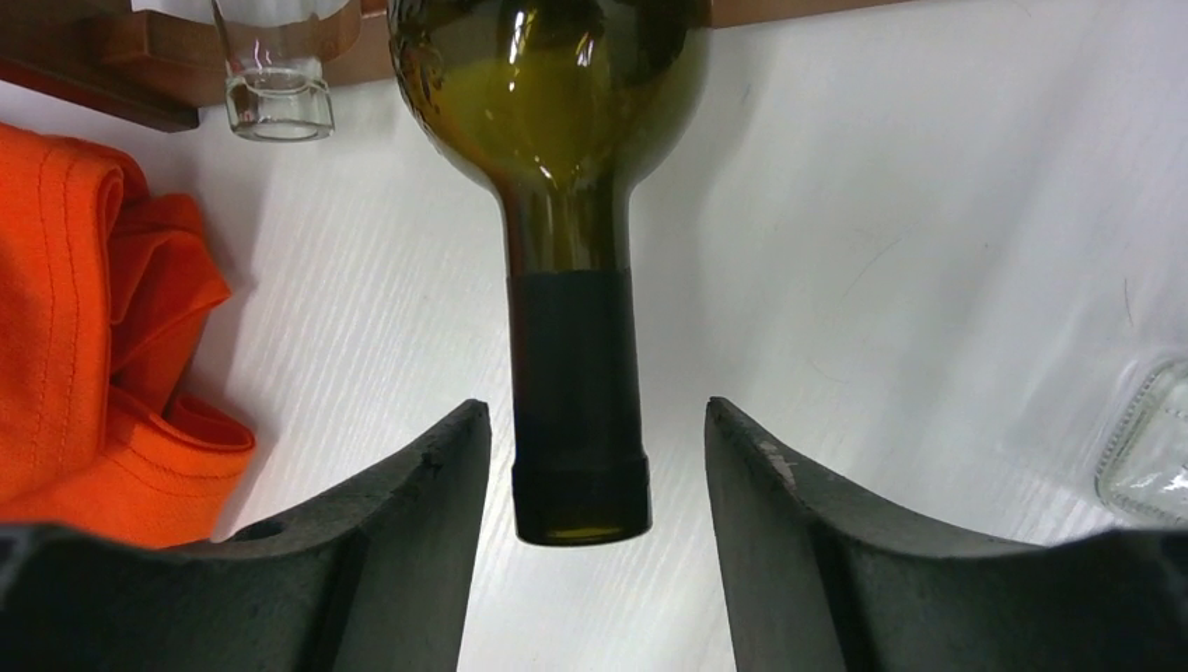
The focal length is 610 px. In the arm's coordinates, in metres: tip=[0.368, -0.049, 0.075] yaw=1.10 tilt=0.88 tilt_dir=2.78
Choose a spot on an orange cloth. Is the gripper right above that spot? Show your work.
Orange cloth: pixel (125, 458)
Where the gripper would land: (596, 413)
Gap right in the picture ≈ -0.168 m
Gap up in the picture ≈ -0.023 m
Picture right, in the arm's axes = (cos(yaw), sin(yaw)) = (cos(1.10), sin(1.10)) = (0.454, 0.891)
Picture up, in the arm's axes = (-sin(yaw), cos(yaw)) = (-0.891, 0.454)
Move = gap right · picture right + gap up · picture up = -0.168 · (0.454, 0.891) + (-0.023) · (-0.891, 0.454) = (-0.056, -0.160) m
New position = tip + move = (0.368, -0.049) + (-0.056, -0.160) = (0.312, -0.209) m
Length of the move = √((-0.056)² + (-0.160)²) = 0.170 m
Lined up (within 0.02 m)? 0.170 ≥ 0.02, so no
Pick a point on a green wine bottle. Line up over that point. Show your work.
Green wine bottle: pixel (551, 84)
Where the gripper would land: (596, 413)
Gap right in the picture ≈ -0.004 m
Gap up in the picture ≈ 0.069 m
Picture right, in the arm's axes = (cos(yaw), sin(yaw)) = (cos(1.10), sin(1.10)) = (0.454, 0.891)
Picture up, in the arm's axes = (-sin(yaw), cos(yaw)) = (-0.891, 0.454)
Move = gap right · picture right + gap up · picture up = -0.004 · (0.454, 0.891) + 0.069 · (-0.891, 0.454) = (-0.063, 0.028) m
New position = tip + move = (0.368, -0.049) + (-0.063, 0.028) = (0.305, -0.021) m
Length of the move = √((-0.063)² + 0.028²) = 0.069 m
Lined up before the move (within 0.02 m)? 0.069 ≥ 0.02, so no
